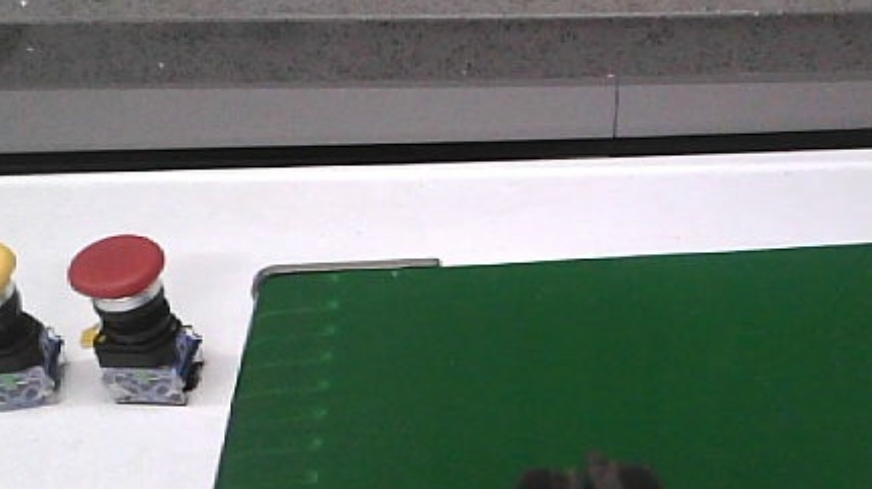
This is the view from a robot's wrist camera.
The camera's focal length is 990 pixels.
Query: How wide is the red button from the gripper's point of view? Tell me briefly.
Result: Roughly 0.038 metres.
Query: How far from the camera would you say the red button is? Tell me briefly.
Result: Looks like 0.421 metres.
